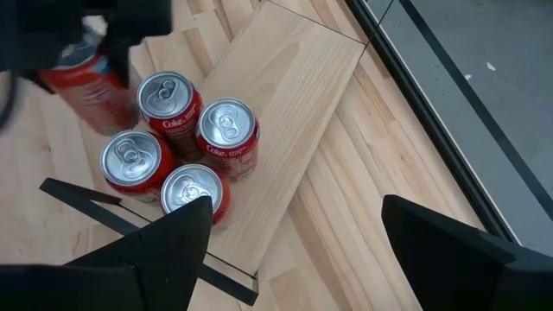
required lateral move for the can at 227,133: left
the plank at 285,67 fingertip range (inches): 14.8
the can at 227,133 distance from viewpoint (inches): 10.8
